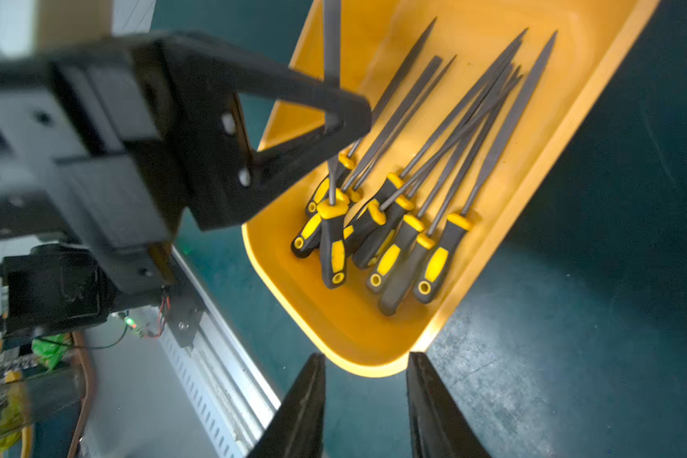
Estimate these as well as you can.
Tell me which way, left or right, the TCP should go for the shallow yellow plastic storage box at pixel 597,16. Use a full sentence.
Relative to the end effector, the shallow yellow plastic storage box at pixel 597,16 falls on the right.
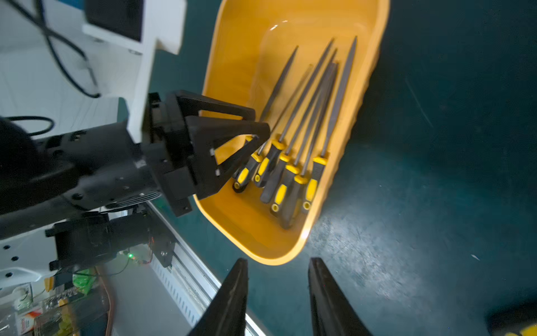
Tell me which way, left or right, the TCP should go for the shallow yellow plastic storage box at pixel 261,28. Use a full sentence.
Relative to the end effector, the shallow yellow plastic storage box at pixel 261,28 falls on the left.
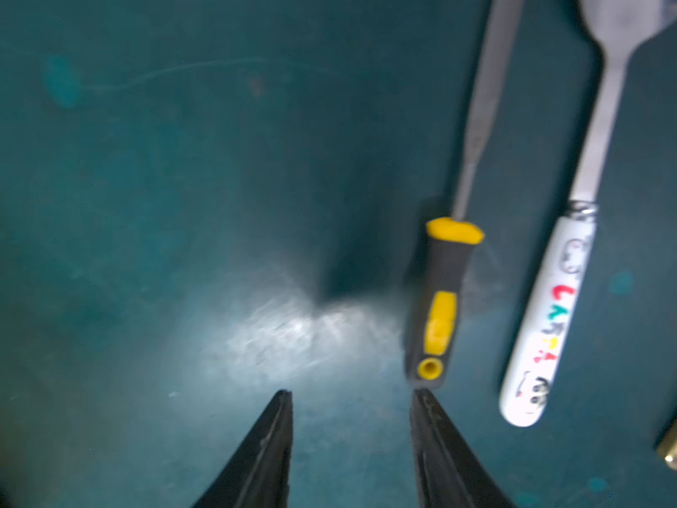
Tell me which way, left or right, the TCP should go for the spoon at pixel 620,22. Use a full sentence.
Relative to the end effector, the spoon at pixel 620,22 falls on the right.
